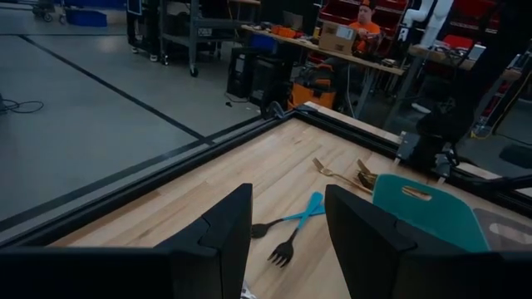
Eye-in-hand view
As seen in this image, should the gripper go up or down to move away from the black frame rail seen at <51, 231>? Up.
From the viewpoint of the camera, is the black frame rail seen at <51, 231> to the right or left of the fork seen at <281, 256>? Left.
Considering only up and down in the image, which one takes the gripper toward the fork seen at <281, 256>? Down.
